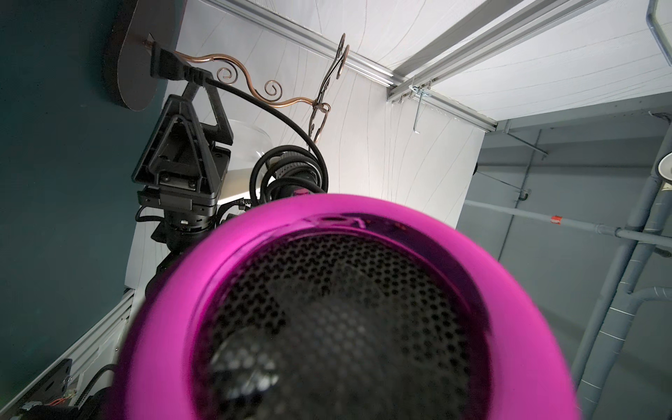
hey which is further back, point column 338, row 144 or point column 460, row 194
Answer in JSON.
Answer: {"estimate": "point column 460, row 194"}
What's the distance from my viewpoint to point column 371, row 30 in mm? Answer in JSON.
Answer: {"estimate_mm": 545}
Is point column 421, row 57 in front of point column 409, row 373, as seen from the camera? Answer in JSON.
Answer: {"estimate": false}
distance from camera to point column 78, row 230 in mm? Answer in JSON.
Answer: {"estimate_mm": 373}
What is the direct line distance between point column 78, row 230 and point column 371, row 30 in mm? Answer in JSON.
Answer: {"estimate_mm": 668}
